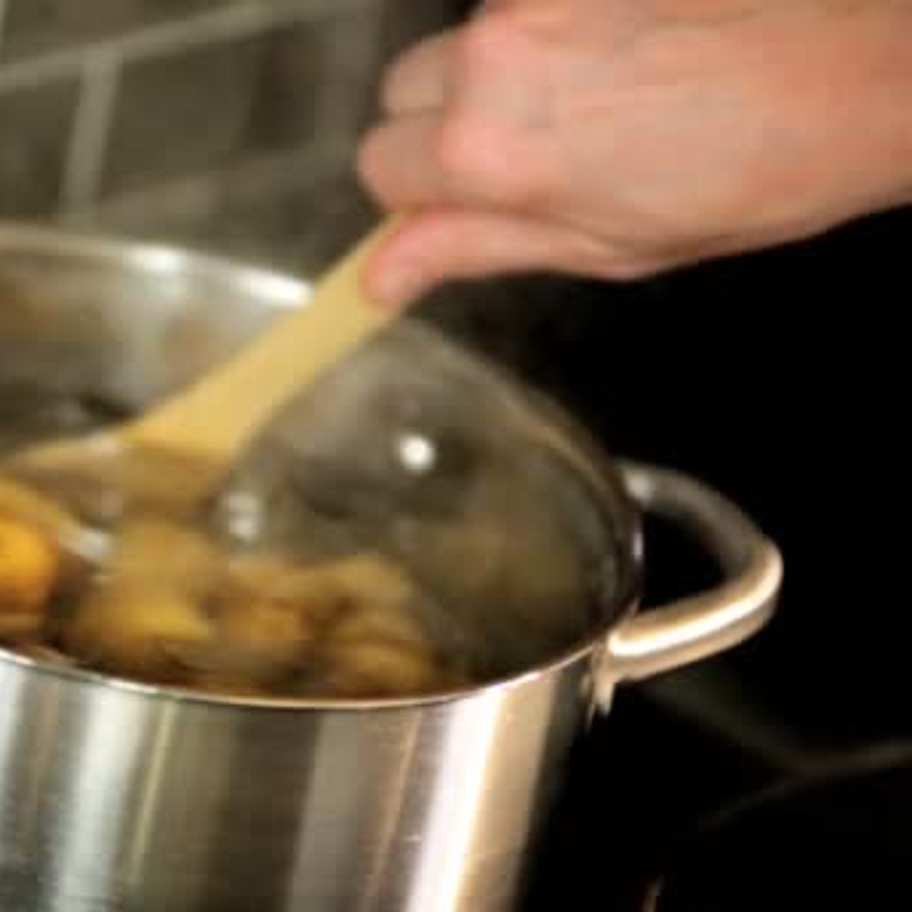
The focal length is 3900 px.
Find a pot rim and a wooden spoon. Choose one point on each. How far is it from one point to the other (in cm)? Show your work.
Pot rim: at (142, 260), depth ~ 98.2 cm
Wooden spoon: at (214, 404), depth ~ 95.9 cm
Difference across the image ~ 4.1 cm
Depth difference = 98.2 - 95.9 = 2.3 cm
Straight-line distance = sqrt(difference across the image**2 + depth difference**2) = sqrt(4.1**2 + 2.3**2) = 4.7 cm
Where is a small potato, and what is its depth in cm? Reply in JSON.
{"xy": [140, 630], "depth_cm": 91.0}
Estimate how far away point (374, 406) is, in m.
0.997
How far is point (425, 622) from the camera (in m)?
0.972
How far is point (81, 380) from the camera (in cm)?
101.1
